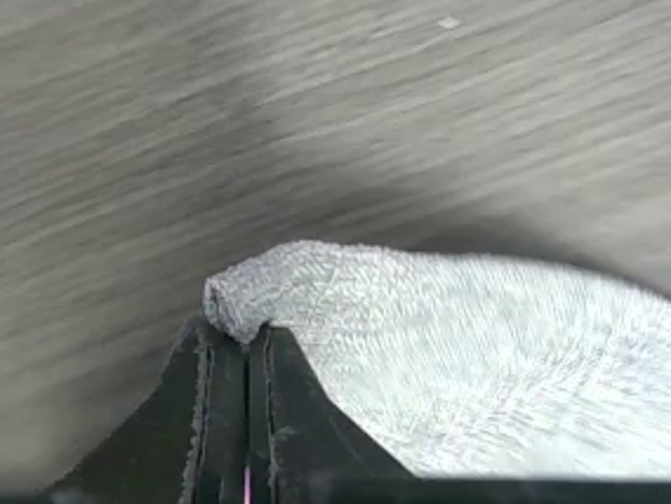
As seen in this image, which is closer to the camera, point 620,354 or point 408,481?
point 408,481

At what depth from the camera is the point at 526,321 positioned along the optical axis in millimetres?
210

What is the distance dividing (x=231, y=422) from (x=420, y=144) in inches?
4.53

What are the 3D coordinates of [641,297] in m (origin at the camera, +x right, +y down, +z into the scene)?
(0.069, 0.010, 0.216)

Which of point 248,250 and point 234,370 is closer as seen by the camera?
point 234,370

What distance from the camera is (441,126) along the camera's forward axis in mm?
202

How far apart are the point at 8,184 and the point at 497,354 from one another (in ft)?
0.371

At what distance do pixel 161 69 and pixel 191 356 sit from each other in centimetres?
8.7

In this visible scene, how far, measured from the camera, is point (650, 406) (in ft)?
0.726

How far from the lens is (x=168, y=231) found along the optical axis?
19.8 centimetres

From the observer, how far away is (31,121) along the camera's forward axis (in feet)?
0.614

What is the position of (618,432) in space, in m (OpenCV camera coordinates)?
(0.065, 0.042, 0.221)

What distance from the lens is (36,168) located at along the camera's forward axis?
7.47 inches

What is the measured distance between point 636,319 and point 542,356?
0.024m

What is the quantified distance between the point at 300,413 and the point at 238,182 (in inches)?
4.08

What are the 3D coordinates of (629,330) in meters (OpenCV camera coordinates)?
(0.067, 0.018, 0.217)

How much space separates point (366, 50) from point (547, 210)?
0.055 metres

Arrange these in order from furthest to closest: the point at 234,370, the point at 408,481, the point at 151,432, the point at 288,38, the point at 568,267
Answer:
the point at 568,267
the point at 288,38
the point at 234,370
the point at 151,432
the point at 408,481

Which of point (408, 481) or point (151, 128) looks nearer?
point (408, 481)

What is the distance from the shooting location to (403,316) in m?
0.204

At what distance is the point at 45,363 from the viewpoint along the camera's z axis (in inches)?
7.93

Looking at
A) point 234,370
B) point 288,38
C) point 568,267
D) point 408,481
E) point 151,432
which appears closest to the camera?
point 408,481

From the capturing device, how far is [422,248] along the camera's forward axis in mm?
209
